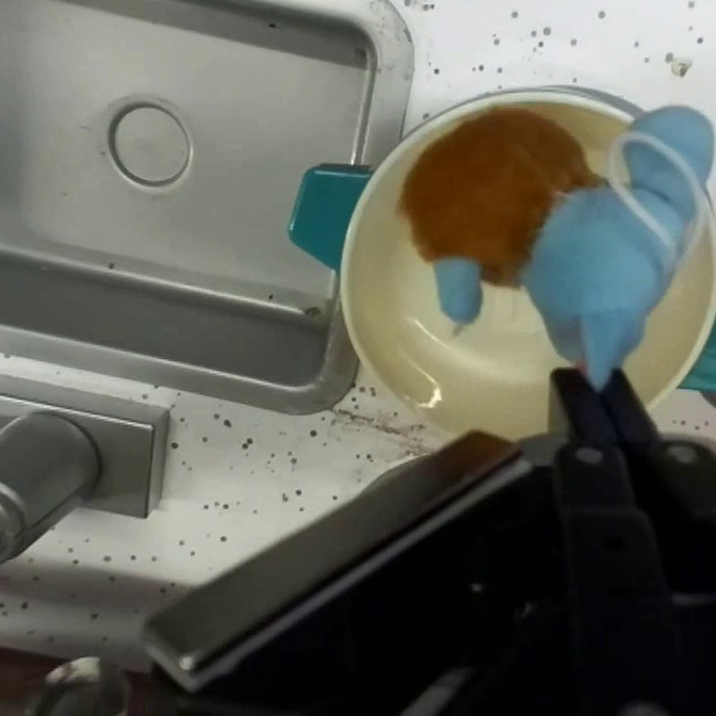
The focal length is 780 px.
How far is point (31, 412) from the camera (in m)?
0.347
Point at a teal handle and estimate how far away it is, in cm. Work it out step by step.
Position in the image: (332, 181)
Opposite edges: (310, 254), (340, 164)
Apparent size = √((340 − 310)² + (254 − 164)²) = 95 px
True size ≈ 3.2 cm
Depth = focal length × true size / apparent size = 780 × 3.2 / 95 = 26.3 cm
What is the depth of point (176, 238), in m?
0.403
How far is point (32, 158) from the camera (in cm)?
39.4
